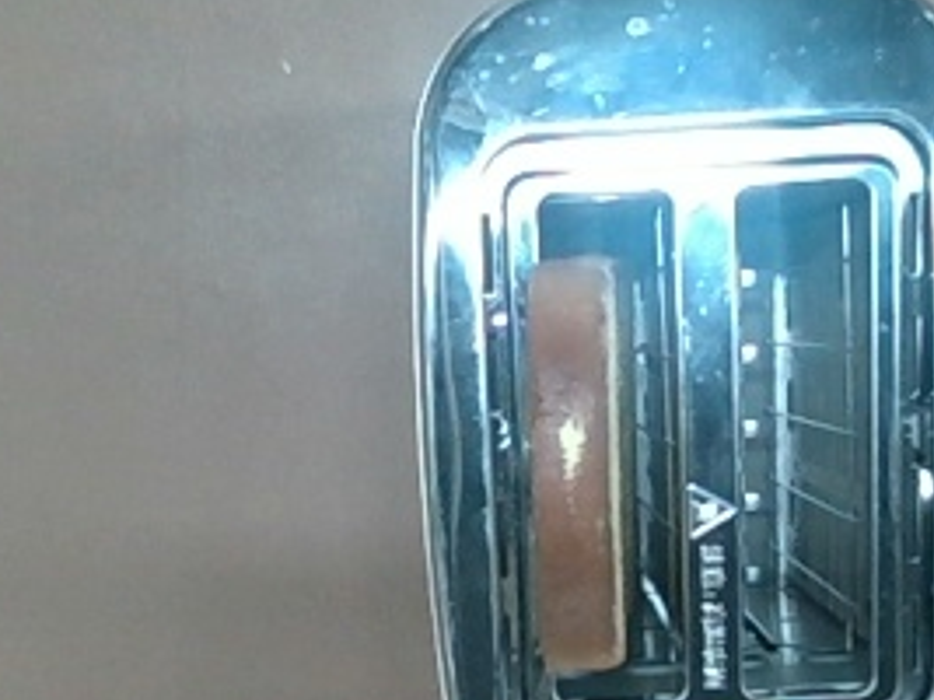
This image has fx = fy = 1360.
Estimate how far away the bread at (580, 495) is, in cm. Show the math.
Physical size ≈ 10.4 cm
Endpoints: (575, 257), (584, 677)
Size in the image = √((584 − 575)² + (677 − 257)²) = 420 px
Distance = focal length × physical size ÷ size in the image = 1360 × 10.4 ÷ 420 = 33.7 cm
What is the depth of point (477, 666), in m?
0.373
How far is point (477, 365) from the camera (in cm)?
36.0
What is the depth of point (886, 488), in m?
0.375
